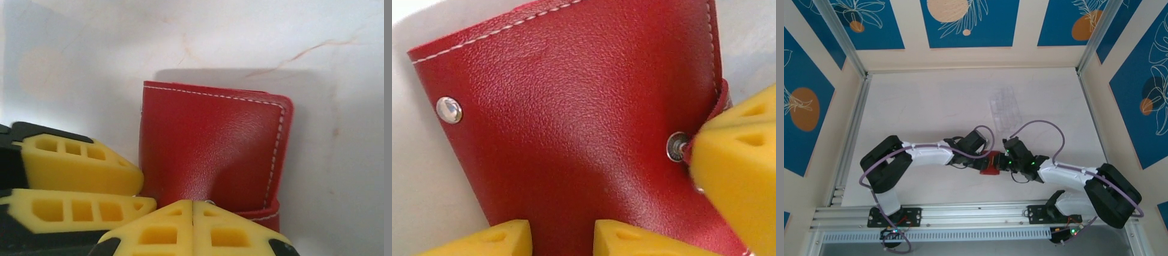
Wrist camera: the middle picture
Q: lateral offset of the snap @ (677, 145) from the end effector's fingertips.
Maybe 1.3 inches to the right.
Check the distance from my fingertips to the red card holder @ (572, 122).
The gap is 1.3 inches.
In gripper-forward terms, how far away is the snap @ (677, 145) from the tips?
Around 0.5 inches to go.
